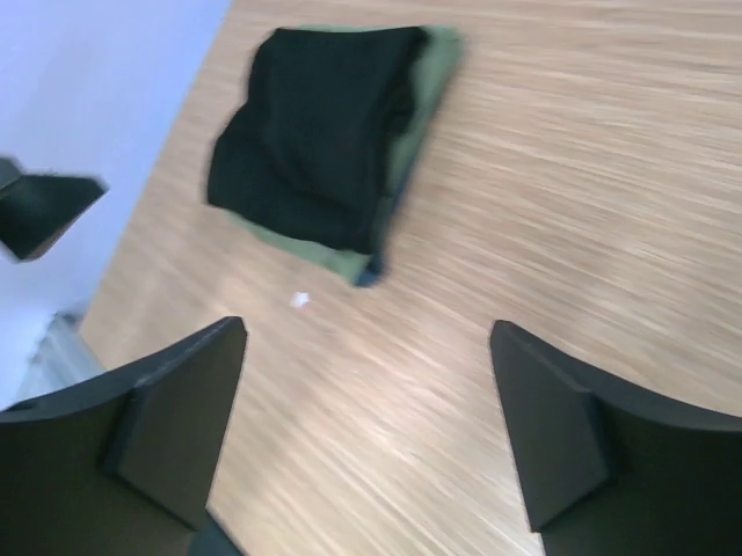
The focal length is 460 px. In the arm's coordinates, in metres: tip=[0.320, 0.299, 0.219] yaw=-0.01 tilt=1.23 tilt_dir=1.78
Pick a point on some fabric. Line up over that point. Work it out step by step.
Fabric: at (362, 269)
Where the gripper would land: (518, 376)
Offset right in the picture ≈ -0.115 m
Offset up in the picture ≈ 0.091 m
Picture right, in the arm's axes = (cos(yaw), sin(yaw)) = (cos(-0.01), sin(-0.01)) = (1.000, -0.010)
Picture up, in the arm's axes = (-sin(yaw), cos(yaw)) = (0.010, 1.000)
Move = offset right · picture right + offset up · picture up = -0.115 · (1.000, -0.010) + 0.091 · (0.010, 1.000) = (-0.114, 0.092) m
Target = tip + move = (0.320, 0.299) + (-0.114, 0.092) = (0.206, 0.391) m
Length of the move = √((-0.114)² + 0.092²) = 0.146 m
Lined up before the move (within 0.02 m)? 0.146 ≥ 0.02, so no
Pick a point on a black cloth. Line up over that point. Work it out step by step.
Black cloth: at (299, 156)
Where the gripper would land: (518, 376)
Offset right in the picture ≈ -0.153 m
Offset up in the picture ≈ 0.186 m
Picture right, in the arm's axes = (cos(yaw), sin(yaw)) = (cos(-0.01), sin(-0.01)) = (1.000, -0.010)
Picture up, in the arm's axes = (-sin(yaw), cos(yaw)) = (0.010, 1.000)
Move = offset right · picture right + offset up · picture up = -0.153 · (1.000, -0.010) + 0.186 · (0.010, 1.000) = (-0.151, 0.188) m
Target = tip + move = (0.320, 0.299) + (-0.151, 0.188) = (0.169, 0.487) m
Length of the move = √((-0.151)² + 0.188²) = 0.241 m
Lined up before the move (within 0.02 m)? 0.241 ≥ 0.02, so no
